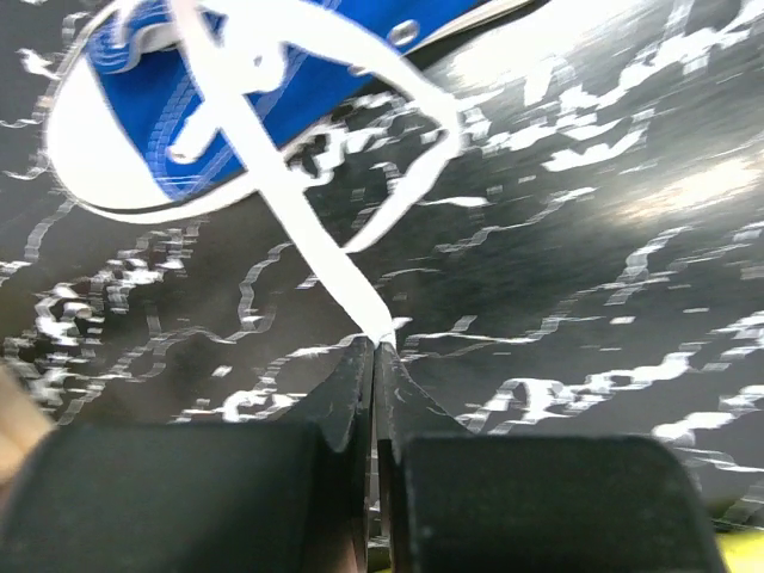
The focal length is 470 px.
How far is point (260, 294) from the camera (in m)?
0.249
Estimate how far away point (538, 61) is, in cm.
18.5
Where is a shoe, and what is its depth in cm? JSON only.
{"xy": [186, 100], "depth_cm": 16.7}
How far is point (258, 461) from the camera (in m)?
0.032
